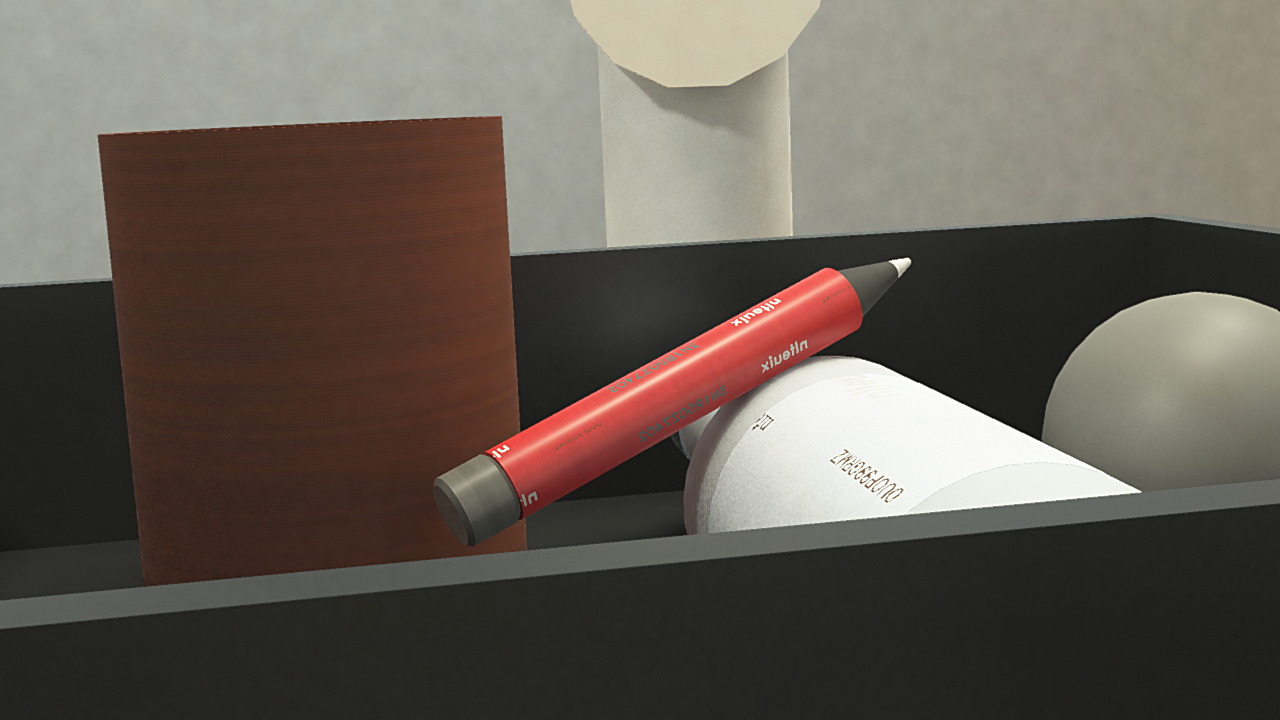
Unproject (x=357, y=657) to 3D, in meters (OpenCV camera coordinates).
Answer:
(-0.025, 0.026, 0.133)

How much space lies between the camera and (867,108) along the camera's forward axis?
3.61m

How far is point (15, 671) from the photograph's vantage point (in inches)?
5.03

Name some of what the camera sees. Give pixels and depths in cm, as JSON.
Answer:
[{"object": "mug", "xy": [309, 338], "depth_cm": 28.2}]

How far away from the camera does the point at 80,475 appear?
1.348 ft

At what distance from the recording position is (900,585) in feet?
0.46

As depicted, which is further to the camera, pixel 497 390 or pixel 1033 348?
pixel 1033 348

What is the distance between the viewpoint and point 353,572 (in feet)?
0.45

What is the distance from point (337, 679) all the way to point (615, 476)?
0.31m

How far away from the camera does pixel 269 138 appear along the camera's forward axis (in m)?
0.28

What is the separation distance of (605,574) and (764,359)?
16.4 cm

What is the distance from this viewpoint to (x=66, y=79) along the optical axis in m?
3.22

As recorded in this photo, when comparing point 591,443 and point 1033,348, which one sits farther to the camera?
point 1033,348

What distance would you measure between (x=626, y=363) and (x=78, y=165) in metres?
3.09

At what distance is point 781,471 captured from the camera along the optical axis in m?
0.26

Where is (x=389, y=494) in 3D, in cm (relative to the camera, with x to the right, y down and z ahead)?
(-4.8, 2.6, 29.1)

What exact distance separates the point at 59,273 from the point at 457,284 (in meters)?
3.23
